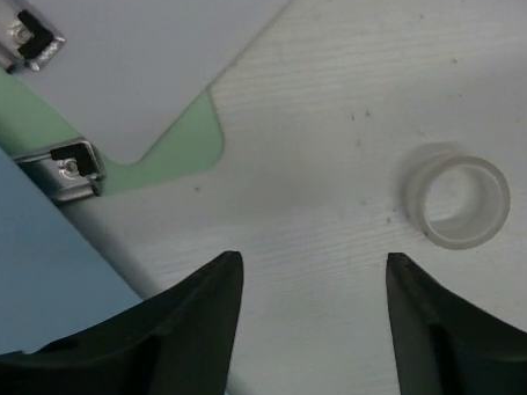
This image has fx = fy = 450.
Query: Please say which way the green clipboard near (9, 112) must be moved horizontally for it to be centred in this photo.
Result: right
Query: Is the metal clip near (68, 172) narrow enough to fit between the fingers when they open to 2 cm? Yes or no?
Result: no
Query: Which vertical direction in the image is the green clipboard near (9, 112) from the metal clip? Answer up or down.
Result: up
